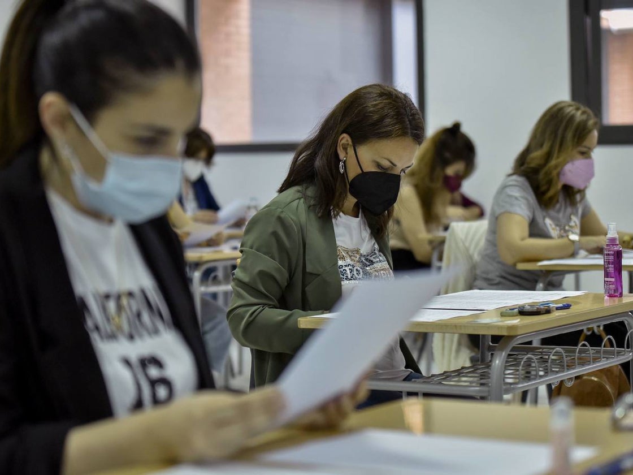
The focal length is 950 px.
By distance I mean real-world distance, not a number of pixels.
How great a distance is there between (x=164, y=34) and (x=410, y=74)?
530 cm

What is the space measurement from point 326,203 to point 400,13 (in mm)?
4292

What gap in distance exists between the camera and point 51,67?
1097 millimetres

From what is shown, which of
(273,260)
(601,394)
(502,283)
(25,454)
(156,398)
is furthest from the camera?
(502,283)

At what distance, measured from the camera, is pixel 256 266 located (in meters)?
2.12

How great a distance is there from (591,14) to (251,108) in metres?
2.42

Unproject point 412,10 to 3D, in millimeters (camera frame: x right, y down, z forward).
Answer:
(631, -1494, 6245)

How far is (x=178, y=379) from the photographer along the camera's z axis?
1168 millimetres

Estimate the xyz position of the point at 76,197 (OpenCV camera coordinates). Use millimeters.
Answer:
(-290, -48, 1141)

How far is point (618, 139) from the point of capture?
17.9ft

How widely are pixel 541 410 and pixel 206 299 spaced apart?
3369mm

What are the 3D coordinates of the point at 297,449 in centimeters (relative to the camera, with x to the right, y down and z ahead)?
(-2, 21, 93)

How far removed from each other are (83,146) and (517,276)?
9.13 feet

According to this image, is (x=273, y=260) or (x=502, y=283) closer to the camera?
(x=273, y=260)

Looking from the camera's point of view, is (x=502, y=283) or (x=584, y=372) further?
(x=502, y=283)

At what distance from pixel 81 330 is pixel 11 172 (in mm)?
203

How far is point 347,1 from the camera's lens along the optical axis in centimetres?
637

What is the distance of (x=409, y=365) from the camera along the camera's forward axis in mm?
2359

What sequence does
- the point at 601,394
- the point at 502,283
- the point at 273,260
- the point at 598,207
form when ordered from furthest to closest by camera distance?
the point at 598,207 > the point at 502,283 > the point at 601,394 > the point at 273,260

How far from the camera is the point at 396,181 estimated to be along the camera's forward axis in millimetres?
2345

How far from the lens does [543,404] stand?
13.6 ft

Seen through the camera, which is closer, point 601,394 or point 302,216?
point 302,216

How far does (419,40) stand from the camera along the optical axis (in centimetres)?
613
